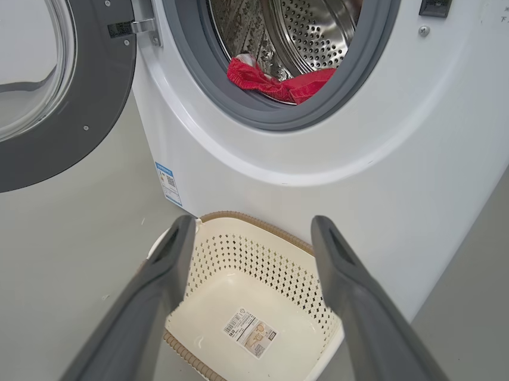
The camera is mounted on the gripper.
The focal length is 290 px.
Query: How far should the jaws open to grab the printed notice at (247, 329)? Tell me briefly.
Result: The real width of the printed notice at (247, 329) is roughly 2.1in.
